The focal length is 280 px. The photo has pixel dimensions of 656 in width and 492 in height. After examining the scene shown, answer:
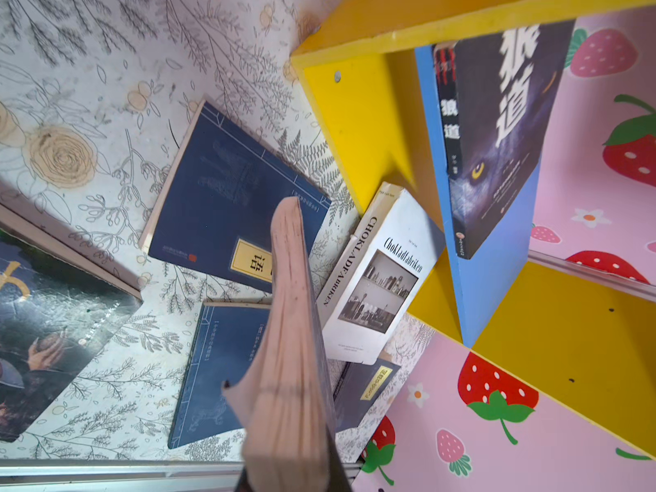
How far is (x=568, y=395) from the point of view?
1.599 feet

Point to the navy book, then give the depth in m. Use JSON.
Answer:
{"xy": [220, 361], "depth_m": 0.312}

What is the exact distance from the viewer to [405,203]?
0.393 metres

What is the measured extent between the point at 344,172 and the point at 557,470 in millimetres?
771

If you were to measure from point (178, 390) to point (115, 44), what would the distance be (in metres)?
0.313

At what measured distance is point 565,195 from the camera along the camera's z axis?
654 millimetres

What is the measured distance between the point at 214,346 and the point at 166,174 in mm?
183

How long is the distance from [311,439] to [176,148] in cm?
23.5

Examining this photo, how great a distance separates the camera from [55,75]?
0.531 ft

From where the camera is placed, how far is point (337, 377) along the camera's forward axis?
0.532 metres

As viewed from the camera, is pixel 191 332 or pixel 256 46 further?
pixel 191 332

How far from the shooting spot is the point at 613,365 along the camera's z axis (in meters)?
0.496

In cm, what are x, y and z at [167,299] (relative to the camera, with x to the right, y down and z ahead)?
(-16.3, 5.1, 25.7)

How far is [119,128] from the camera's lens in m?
0.193

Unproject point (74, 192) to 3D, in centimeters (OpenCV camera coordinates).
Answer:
(-18.9, -3.8, 18.4)

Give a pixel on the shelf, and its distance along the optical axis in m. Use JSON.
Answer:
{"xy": [358, 127], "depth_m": 0.348}

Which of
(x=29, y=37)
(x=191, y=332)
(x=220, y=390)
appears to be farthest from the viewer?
(x=220, y=390)

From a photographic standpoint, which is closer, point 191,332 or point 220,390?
point 191,332

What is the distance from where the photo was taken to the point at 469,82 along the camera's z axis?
0.647 feet
